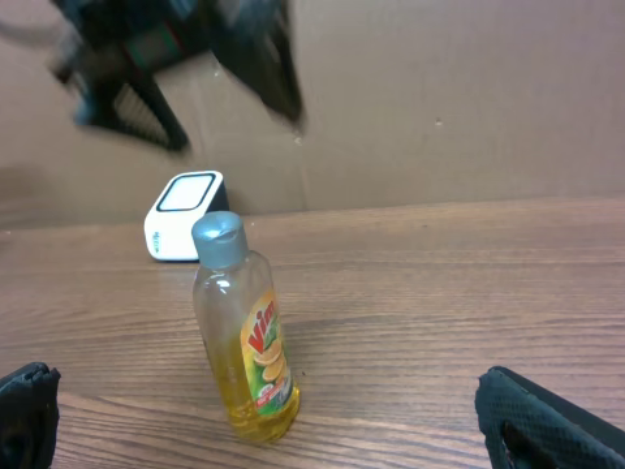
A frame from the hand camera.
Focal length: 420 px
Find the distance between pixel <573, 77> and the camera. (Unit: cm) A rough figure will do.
approximately 51 centimeters
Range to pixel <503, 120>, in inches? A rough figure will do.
approximately 22 inches
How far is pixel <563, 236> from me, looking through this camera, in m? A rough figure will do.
approximately 0.49 meters
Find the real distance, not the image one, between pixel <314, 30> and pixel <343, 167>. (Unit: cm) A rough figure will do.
approximately 18 centimeters
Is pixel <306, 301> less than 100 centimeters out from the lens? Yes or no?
yes
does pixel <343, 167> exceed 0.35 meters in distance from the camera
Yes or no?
yes
